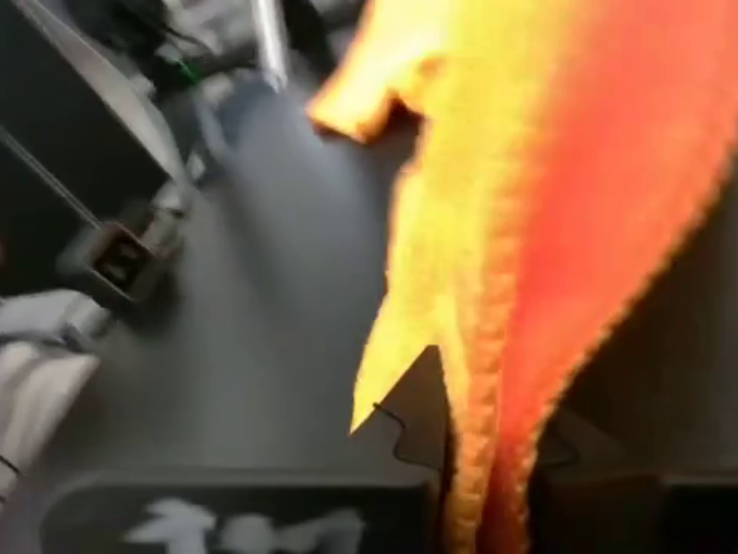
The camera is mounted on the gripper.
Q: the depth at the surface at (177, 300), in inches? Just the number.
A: 13.5
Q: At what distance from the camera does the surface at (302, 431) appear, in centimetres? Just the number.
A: 22.2
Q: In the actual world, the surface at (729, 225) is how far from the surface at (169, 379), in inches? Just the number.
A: 11.4
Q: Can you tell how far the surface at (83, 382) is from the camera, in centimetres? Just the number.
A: 32.6
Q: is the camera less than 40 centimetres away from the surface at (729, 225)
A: yes
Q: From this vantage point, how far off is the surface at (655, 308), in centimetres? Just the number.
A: 18.5
